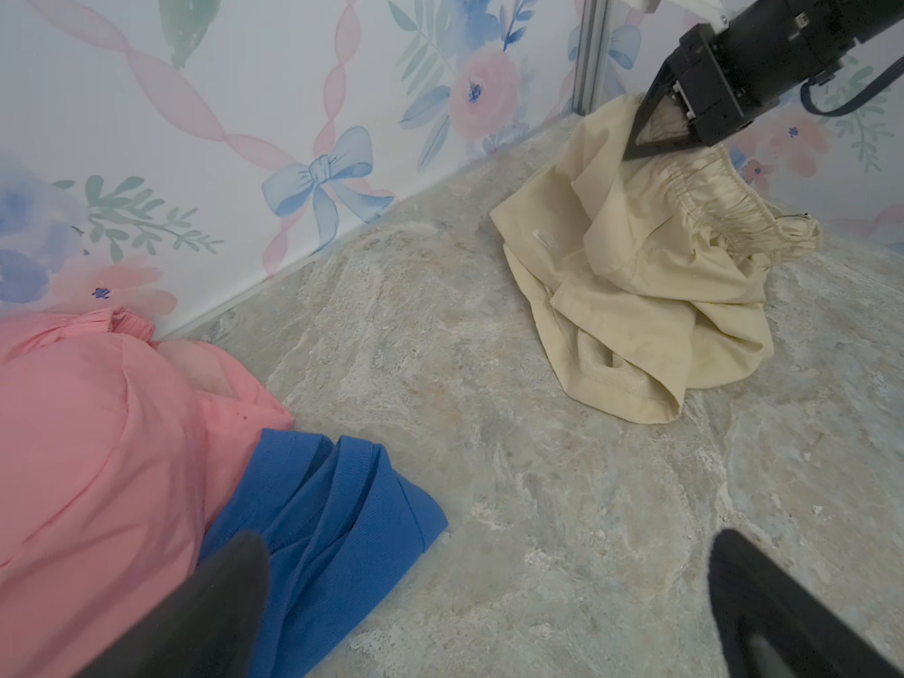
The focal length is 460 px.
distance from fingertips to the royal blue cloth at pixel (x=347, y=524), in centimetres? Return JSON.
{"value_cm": 27.2}
